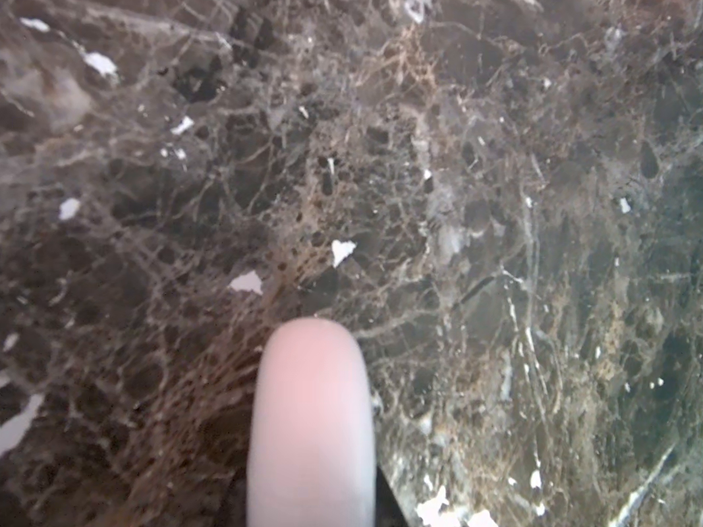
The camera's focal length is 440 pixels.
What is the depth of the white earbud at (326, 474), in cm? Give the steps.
Actual size ≈ 2.0 cm
Edges: (247, 473), (375, 476)
Size in the image = √((375 − 247)² + (476 − 473)²) = 128 px
Depth = focal length × actual size / size in the image = 440 × 2.0 / 128 = 6.9 cm
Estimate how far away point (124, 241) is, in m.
0.09
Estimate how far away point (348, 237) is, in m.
0.12
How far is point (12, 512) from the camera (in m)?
0.08
